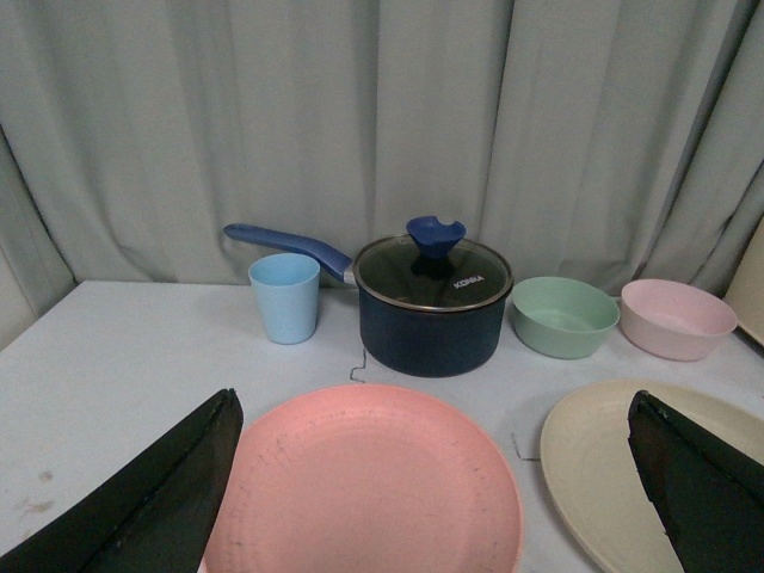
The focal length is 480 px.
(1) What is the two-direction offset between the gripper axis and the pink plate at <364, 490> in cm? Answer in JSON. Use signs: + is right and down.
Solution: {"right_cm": -2, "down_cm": 26}
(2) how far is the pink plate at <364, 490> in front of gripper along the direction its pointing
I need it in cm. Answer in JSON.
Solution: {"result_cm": 17}
